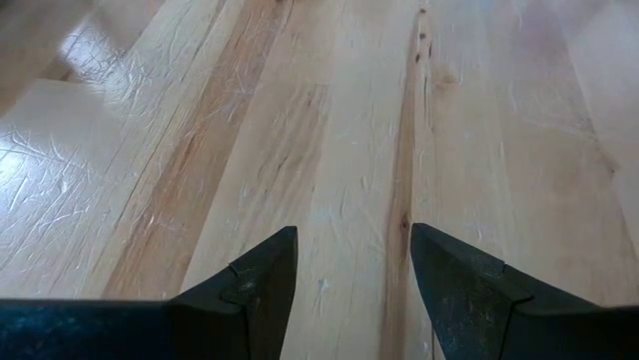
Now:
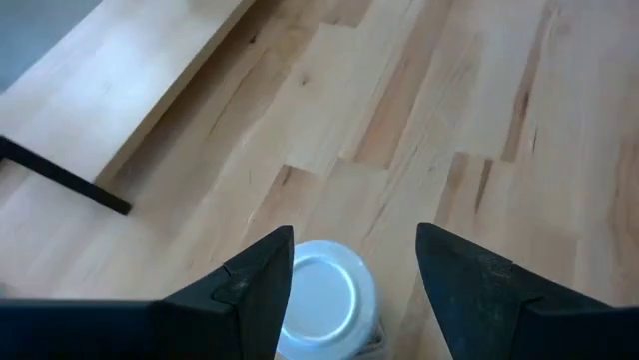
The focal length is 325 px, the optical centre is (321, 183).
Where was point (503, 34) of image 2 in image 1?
[354, 93]
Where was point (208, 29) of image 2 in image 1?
out of view
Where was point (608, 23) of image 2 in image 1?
[499, 74]
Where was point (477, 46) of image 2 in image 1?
[313, 117]
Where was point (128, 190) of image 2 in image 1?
out of view
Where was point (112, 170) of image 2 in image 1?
out of view
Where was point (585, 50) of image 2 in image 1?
[480, 119]
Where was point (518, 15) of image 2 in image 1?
[374, 60]
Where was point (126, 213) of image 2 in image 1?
out of view
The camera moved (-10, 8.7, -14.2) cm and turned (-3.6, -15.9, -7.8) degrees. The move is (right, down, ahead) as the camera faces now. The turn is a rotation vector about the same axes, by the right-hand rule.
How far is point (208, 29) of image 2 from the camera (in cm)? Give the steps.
Match in image 1: out of view, so can't triangulate
Depth ≈ 32.1 cm
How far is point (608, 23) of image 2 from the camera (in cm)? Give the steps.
Match in image 1: (499, 74)
Lens distortion: small
Corrected for the turn = (499, 74) rotated by (3.6, 15.9, 7.8) degrees = (669, 60)
Shift in x = 669 − 608 = 61 px
Pixels from centre = 669 − 321 = 348 px
Depth = (focal length × move right − pixels from centre × move ahead) / shift = (325 × (-10) − 348 × (-14.2)) / 61 = (-3250 − (-4941.6)) / 61 = 1691.6 / 61 = 27.7 cm
